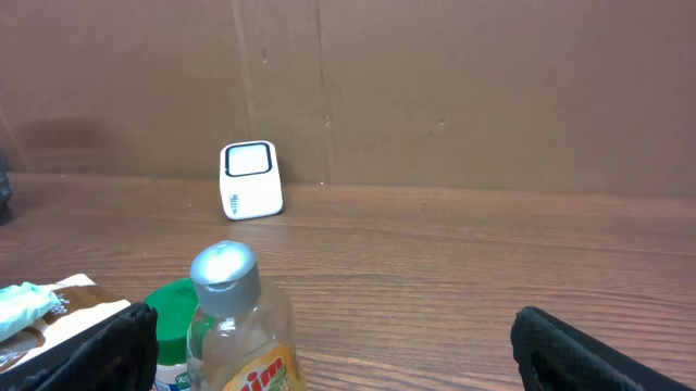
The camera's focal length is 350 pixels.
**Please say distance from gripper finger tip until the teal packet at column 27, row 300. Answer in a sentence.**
The distance from the fingertips to the teal packet at column 27, row 300 is 364 mm.

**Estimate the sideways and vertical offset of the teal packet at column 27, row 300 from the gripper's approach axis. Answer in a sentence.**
Aligning the claw with the teal packet at column 27, row 300 in the gripper frame takes 286 mm left and 146 mm down.

